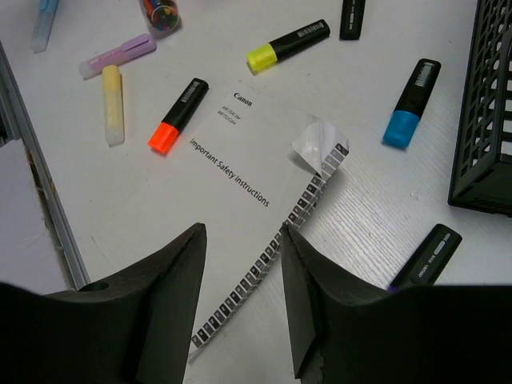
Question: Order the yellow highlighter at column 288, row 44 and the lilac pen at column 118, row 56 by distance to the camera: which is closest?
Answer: It's the yellow highlighter.

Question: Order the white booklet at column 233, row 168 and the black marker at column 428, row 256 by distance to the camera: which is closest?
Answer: It's the black marker.

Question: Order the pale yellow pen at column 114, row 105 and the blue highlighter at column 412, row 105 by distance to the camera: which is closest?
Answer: It's the blue highlighter.

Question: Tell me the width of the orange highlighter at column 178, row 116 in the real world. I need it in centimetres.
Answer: 2.7 centimetres wide.

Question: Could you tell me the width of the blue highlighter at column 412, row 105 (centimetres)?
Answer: I'd estimate 2.6 centimetres.

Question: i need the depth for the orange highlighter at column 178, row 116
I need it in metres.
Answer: About 0.378 metres.

